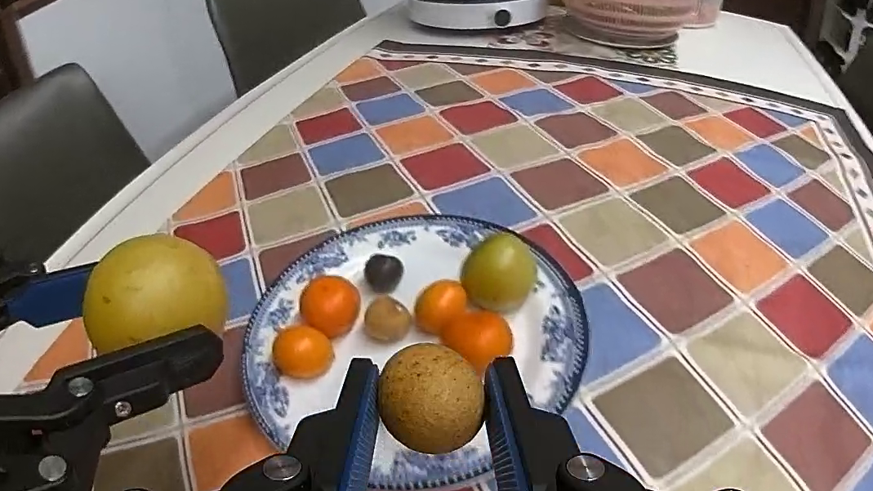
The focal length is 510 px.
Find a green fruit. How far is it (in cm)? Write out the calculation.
Pixel: (498, 272)
Endpoints: (471, 302), (529, 244)
Size in pixels = sqrt((529 - 471)**2 + (302 - 244)**2) = 82 px
Real size ~ 5.1 cm
Depth = focal length * real size / size in pixels = 510 * 5.1 / 82 = 31.7 cm
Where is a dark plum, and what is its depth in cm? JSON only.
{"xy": [381, 272], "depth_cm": 34.0}
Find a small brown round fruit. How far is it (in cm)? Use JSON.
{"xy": [430, 399], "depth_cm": 10.3}
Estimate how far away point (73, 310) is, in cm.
14.9
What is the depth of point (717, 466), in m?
0.225
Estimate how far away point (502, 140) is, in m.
0.503
